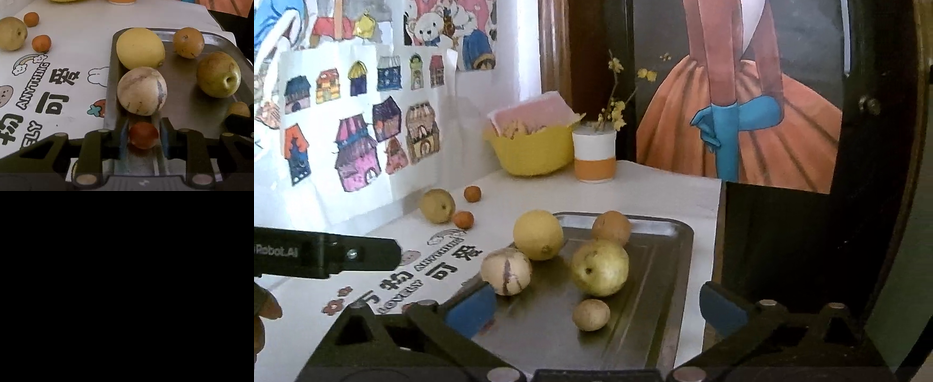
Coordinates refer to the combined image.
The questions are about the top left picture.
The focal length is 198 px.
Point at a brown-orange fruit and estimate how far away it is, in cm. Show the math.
Location: (189, 46)
Edges: (172, 38), (204, 46)
Size in pixels = sqrt((204 - 172)^2 + (46 - 38)^2) = 33 px
Real size: about 4.7 cm
Distance = focal length * real size / size in pixels = 198 * 4.7 / 33 = 28.2 cm
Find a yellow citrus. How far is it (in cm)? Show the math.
Location: (140, 48)
Edges: (116, 49), (164, 46)
Size in pixels = sqrt((164 - 116)^2 + (49 - 46)^2) = 48 px
Real size: about 5.8 cm
Distance = focal length * real size / size in pixels = 198 * 5.8 / 48 = 23.9 cm
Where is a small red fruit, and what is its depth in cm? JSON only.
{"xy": [143, 135], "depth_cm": 15.4}
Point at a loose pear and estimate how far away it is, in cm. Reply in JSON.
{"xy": [9, 33], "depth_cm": 23.1}
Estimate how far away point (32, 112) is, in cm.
17.6
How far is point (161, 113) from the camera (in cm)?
20.2
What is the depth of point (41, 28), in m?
0.323
